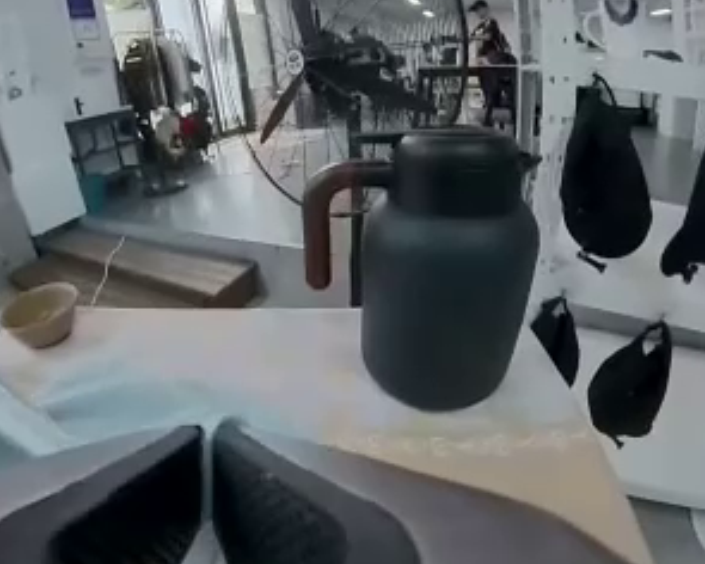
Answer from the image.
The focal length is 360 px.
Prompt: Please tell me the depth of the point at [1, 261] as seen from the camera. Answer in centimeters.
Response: Approx. 171.9 cm

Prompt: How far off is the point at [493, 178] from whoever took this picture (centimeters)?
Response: Approx. 24.1 cm

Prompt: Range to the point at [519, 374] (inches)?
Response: Approx. 14.2 in

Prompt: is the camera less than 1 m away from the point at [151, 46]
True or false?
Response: False

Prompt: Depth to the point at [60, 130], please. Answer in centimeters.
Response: Approx. 195.3 cm

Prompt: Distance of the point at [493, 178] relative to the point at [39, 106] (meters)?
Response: Approx. 3.025 m

